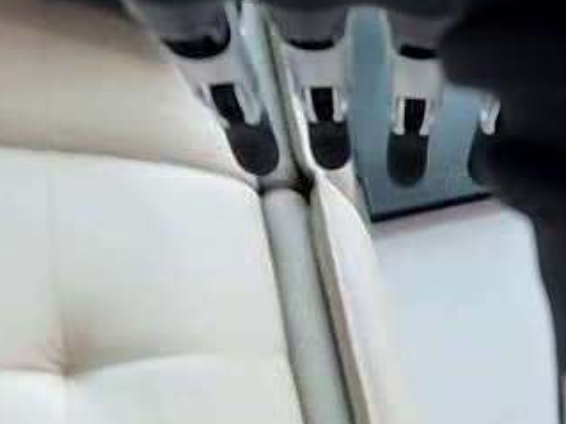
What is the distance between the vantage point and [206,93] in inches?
5.92

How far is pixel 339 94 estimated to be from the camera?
0.572 feet

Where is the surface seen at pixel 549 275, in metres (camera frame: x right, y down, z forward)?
(0.037, 0.009, 0.070)

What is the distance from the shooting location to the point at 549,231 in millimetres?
62

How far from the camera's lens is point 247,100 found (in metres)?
0.157

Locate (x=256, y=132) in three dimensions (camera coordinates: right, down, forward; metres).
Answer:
(-0.007, -0.023, 0.170)

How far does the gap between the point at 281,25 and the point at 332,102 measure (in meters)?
0.052

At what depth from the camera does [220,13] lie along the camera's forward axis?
10.9 centimetres

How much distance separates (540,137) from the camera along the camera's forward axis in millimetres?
61

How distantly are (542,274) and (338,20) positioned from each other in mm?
82

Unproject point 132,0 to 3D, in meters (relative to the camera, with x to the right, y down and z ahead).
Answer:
(-0.021, -0.031, 0.091)

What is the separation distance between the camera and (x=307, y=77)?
163 millimetres

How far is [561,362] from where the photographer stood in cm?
7.3

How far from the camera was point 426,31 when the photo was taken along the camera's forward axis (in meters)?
0.119
